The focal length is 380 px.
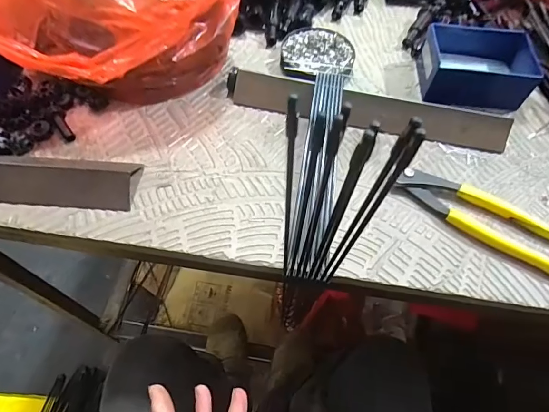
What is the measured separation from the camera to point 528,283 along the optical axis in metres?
0.32

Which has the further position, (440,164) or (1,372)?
(1,372)

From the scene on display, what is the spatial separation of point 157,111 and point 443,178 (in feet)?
0.99

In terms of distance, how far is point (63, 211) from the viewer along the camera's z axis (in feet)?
1.10

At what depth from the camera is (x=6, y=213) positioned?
33.0 cm

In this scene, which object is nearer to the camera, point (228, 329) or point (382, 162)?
point (382, 162)

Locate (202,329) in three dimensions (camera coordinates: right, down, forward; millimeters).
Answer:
(-183, 314, 973)

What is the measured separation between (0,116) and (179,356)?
1.195ft

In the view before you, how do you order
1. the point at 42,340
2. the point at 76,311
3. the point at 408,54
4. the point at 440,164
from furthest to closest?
1. the point at 42,340
2. the point at 76,311
3. the point at 408,54
4. the point at 440,164

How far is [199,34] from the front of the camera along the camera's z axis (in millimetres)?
382

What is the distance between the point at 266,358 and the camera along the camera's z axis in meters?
0.91

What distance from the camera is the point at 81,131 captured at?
38.3cm

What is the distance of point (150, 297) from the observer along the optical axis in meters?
1.12

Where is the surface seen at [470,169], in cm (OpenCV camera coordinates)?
(19.8, -3.7, 38.6)

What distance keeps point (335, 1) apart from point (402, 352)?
1.585 feet

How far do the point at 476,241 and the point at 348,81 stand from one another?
0.22m

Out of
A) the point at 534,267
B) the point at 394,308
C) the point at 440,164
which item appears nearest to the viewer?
the point at 534,267

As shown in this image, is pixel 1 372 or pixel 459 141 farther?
pixel 1 372

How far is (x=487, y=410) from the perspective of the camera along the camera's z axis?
1040 millimetres

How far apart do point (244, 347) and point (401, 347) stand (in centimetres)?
47.1

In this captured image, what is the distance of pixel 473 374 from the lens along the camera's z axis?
3.536 ft

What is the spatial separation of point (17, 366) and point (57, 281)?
11.03 inches

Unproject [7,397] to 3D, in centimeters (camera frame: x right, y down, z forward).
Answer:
(-66.3, 47.5, 94.9)
